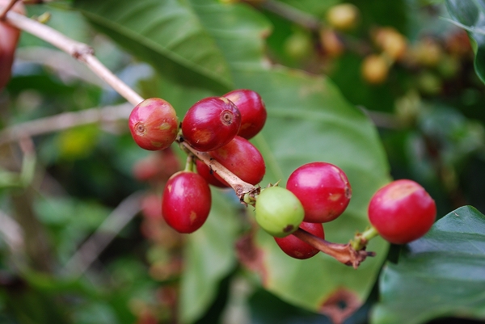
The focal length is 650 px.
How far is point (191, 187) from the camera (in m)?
0.15
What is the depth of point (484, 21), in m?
0.19
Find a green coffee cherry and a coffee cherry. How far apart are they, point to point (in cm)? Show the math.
Green coffee cherry: pixel (279, 212), depth ≈ 12.9 cm
Coffee cherry: pixel (402, 212), depth ≈ 13.0 cm
Difference across the image ≈ 2.5 cm
Depth difference = 13.0 − 12.9 = 0.1 cm
Distance = √(difference across the image² + depth difference²) = √(2.5² + 0.1²) = 2.5 cm
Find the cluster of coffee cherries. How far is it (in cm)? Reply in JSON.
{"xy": [247, 164], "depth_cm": 14.8}
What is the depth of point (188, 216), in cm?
15.0
